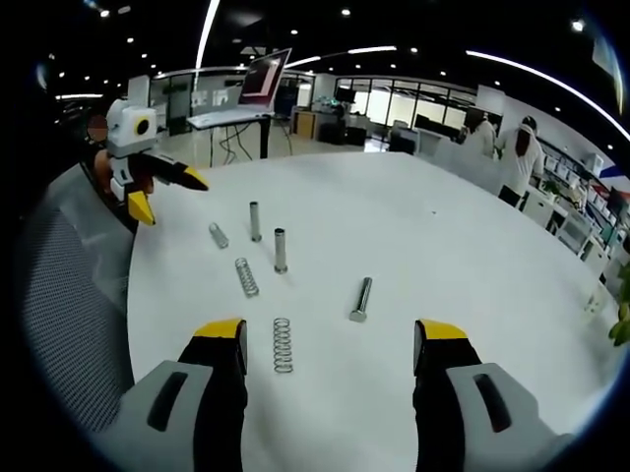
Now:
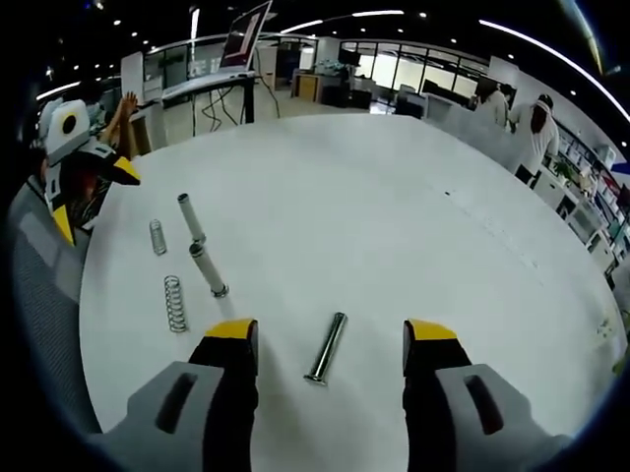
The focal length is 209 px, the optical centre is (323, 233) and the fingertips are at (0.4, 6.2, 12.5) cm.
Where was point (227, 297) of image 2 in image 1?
[287, 274]
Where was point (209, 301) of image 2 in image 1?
[273, 275]
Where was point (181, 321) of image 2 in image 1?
[253, 287]
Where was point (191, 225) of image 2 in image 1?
[254, 225]
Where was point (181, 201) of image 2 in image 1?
[254, 206]
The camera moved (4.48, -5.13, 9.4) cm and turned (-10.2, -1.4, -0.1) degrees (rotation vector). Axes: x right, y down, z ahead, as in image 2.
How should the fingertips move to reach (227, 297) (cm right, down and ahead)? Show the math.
Match in image 1: (287, 274)
Lens distortion: too large to triangulate
Depth by eye ≈ 16.0 cm
Right of the camera ≈ -8.2 cm
Down from the camera ≈ 5.5 cm
Offset = (right, down, depth) - fingertips = (-8.2, 5.5, 16.0) - (0.4, 6.2, 12.5) = (-8.6, -0.7, 3.5) cm
Would the fingertips close on that exact spot? no
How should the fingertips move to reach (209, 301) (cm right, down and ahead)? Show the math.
Match in image 1: (273, 275)
Lens distortion: too large to triangulate
Depth by eye ≈ 15.4 cm
Right of the camera ≈ -9.8 cm
Down from the camera ≈ 5.9 cm
Offset = (right, down, depth) - fingertips = (-9.8, 5.9, 15.4) - (0.4, 6.2, 12.5) = (-10.2, -0.3, 2.9) cm
Would the fingertips close on that exact spot? no
